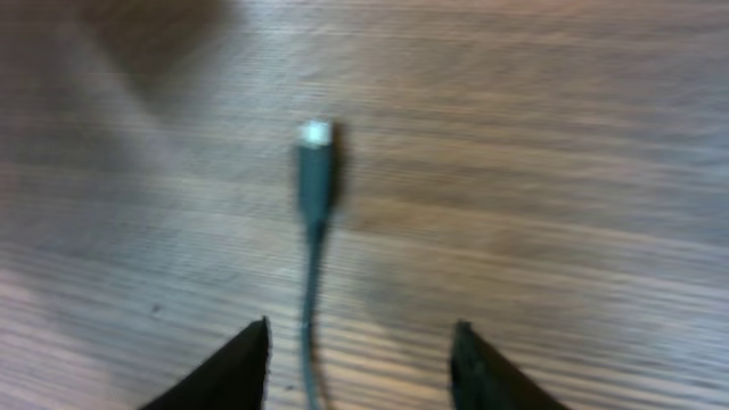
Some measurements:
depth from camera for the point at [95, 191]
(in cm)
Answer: Approximately 13.9 cm.
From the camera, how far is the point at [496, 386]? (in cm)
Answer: 6.4 cm.
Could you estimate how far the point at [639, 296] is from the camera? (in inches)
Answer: I'd estimate 4.2 in.
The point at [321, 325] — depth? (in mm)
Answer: Roughly 135 mm.
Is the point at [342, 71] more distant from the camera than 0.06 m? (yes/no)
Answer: yes
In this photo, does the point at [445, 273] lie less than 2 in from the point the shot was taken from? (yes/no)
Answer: no
